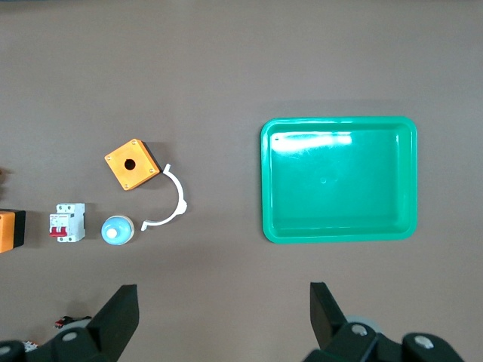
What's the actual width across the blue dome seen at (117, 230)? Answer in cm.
6.3 cm

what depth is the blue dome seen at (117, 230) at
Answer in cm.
59.6 cm

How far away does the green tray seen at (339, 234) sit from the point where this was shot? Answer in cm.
62.1 cm

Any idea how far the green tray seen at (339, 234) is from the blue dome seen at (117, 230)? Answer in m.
0.465 m

